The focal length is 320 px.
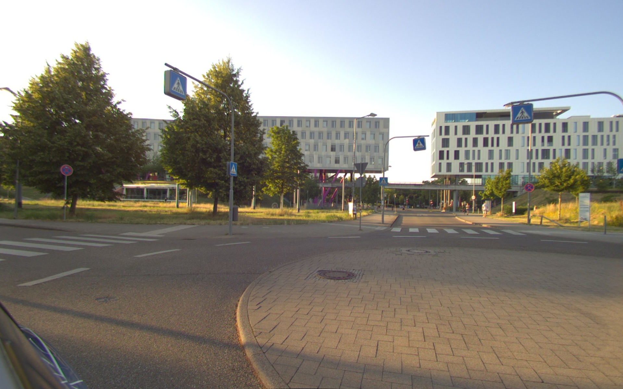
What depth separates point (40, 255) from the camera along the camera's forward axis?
869 centimetres

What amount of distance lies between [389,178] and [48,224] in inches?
825

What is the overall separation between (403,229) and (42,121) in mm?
22214

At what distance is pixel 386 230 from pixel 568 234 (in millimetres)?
8612

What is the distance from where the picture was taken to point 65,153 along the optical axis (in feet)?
61.8

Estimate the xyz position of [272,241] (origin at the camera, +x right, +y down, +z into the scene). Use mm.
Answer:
(-1336, 1842, 12697)

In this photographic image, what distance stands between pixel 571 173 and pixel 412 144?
1413 centimetres

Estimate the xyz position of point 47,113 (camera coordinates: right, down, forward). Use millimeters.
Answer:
(-15451, -4660, 19334)

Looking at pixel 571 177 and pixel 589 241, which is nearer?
pixel 589 241

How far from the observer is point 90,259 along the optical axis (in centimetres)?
827

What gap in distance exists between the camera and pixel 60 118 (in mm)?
19885

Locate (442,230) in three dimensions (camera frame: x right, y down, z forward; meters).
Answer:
(7.88, 2.08, 18.79)

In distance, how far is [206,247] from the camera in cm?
1077

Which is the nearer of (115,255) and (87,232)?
(115,255)

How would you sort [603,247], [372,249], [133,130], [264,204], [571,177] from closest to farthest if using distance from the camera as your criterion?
[372,249], [603,247], [133,130], [571,177], [264,204]

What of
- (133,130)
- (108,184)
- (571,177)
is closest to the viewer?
(108,184)

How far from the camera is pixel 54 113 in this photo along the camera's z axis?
809 inches

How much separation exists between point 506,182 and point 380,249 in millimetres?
34352

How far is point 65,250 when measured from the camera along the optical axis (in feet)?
31.0

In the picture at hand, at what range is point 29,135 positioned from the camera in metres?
18.5

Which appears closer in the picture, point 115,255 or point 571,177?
point 115,255

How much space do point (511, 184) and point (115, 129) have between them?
129 ft

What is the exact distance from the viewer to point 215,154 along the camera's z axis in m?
23.0
